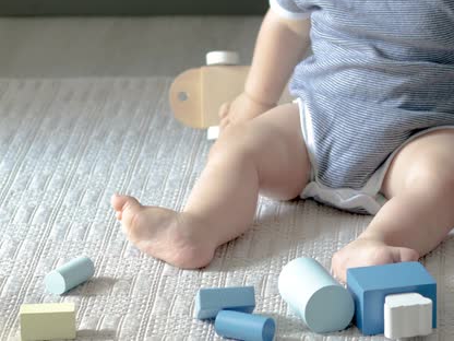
Query: Is the light blue cylinder block at (315, 295) more remote from the camera than the wooden toy at (208, 90)? Yes or no?
Result: No.
Query: From the camera, how far is the blue toy block at (384, 286), in meters?
Result: About 1.59 m.
Query: Give me the depth of the point at (36, 3). Measure in meters.
Result: About 2.60 m.
Query: Depth ordering question: the point at (331, 100) in front of the point at (128, 112) relative to the camera? Yes or no?
Result: Yes.
Query: In this picture, how far from the camera is the point at (122, 159), in meters?
Result: About 2.02 m.
Query: Between the wooden toy at (208, 90) and the blue toy block at (384, 286), what's the distance, in meters?
Result: About 0.54 m.
Query: What distance separates the light blue cylinder block at (315, 295) from the point at (331, 100), in meters?
Result: About 0.35 m.
